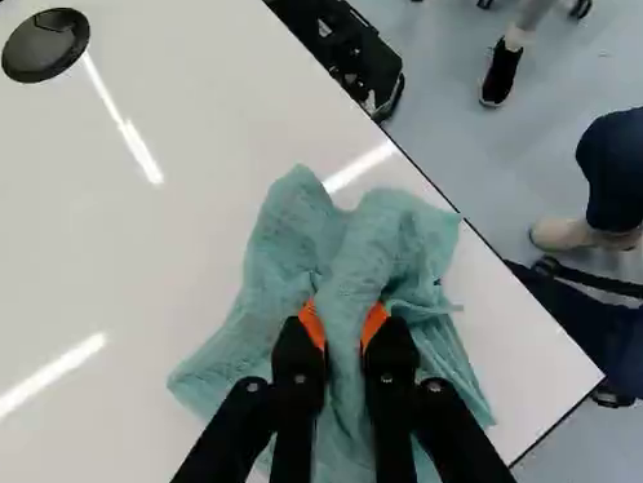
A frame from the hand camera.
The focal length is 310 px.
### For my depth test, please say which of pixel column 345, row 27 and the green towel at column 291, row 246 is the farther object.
Pixel column 345, row 27

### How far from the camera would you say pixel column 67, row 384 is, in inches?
8.4 in

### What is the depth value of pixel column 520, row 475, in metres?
0.798 m

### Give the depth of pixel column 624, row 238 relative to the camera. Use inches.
32.8 in

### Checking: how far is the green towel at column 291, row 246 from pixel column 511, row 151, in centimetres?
120.2 cm

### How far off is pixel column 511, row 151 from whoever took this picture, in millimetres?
1095 mm

